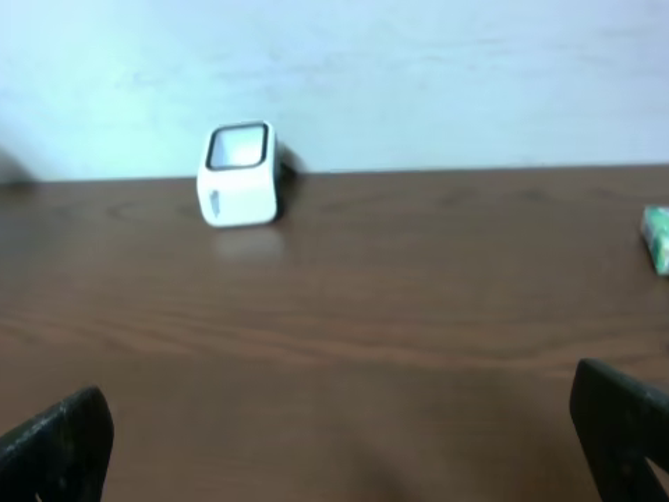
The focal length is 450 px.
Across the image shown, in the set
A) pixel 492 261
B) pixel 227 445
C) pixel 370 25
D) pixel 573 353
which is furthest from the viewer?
pixel 370 25

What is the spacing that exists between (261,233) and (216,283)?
96mm

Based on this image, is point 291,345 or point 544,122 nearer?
point 291,345

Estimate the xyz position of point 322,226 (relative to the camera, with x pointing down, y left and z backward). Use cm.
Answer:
(-2.7, 1.4, -51.1)

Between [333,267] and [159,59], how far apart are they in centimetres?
37.0

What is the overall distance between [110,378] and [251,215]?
239 millimetres

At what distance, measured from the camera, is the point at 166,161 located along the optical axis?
25.93 inches

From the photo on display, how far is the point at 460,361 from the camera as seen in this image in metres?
0.326

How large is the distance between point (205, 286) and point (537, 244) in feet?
1.057

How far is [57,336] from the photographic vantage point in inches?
15.42

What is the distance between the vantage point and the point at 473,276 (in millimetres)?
406

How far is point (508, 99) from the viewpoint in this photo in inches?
20.35

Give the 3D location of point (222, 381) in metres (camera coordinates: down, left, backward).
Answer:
(0.096, 0.083, -0.333)

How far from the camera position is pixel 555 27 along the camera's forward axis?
466 millimetres

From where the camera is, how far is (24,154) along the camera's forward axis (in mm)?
704

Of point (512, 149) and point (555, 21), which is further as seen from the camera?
point (512, 149)

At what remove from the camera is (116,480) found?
27.2 cm

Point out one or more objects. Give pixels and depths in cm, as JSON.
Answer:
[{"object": "pale wall", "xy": [470, 70], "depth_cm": 50.7}]
